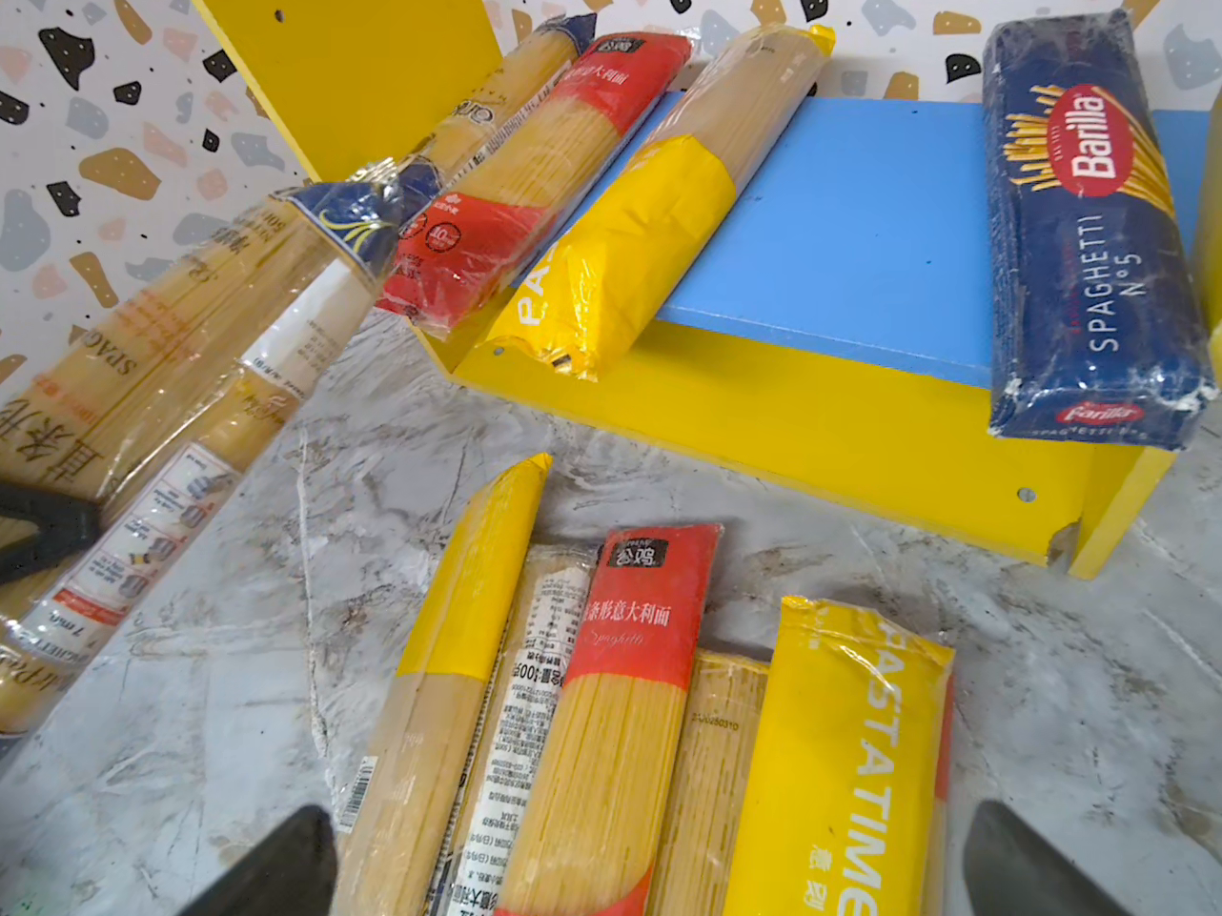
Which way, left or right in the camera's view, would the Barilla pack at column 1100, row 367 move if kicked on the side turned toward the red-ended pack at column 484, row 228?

right

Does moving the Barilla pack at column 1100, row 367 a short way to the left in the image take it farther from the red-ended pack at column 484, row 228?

no

